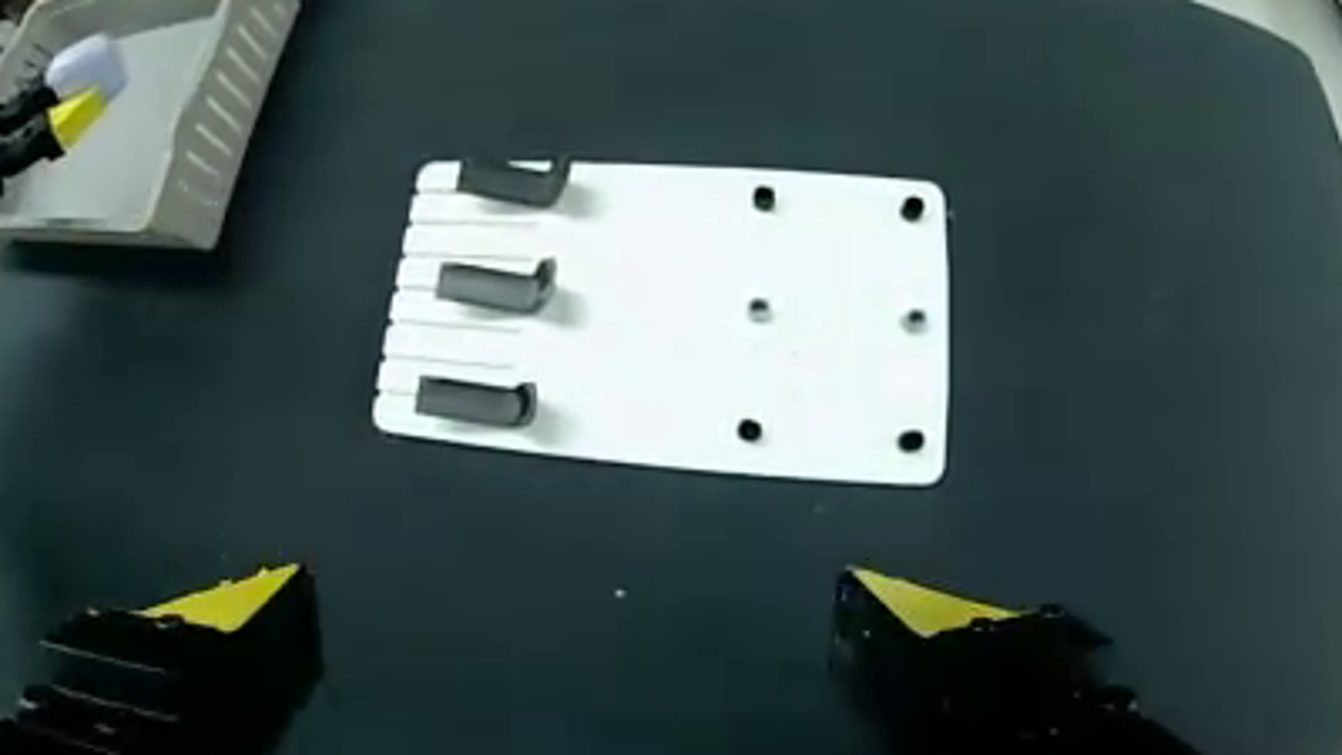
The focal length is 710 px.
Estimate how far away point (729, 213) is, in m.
0.36
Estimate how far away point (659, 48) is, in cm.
40.9
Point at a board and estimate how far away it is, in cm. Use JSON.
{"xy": [665, 317], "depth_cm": 35.7}
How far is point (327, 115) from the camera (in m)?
0.45
